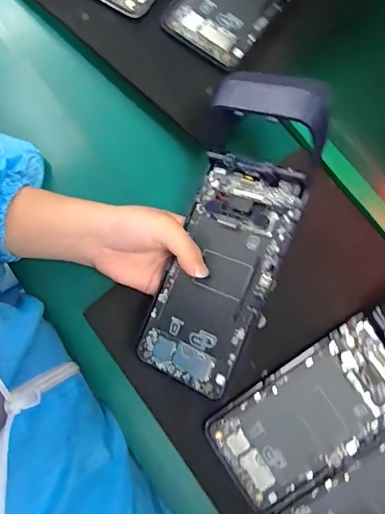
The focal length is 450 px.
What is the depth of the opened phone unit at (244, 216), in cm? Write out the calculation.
Edge pixels: (283, 76), (187, 387)
Actual size: about 22.9 cm
Apparent size = sqrt((283 - 187)^2 + (387 - 76)^2) = 325 px
Depth = focal length * actual size / apparent size = 450 * 22.9 / 325 = 31.7 cm
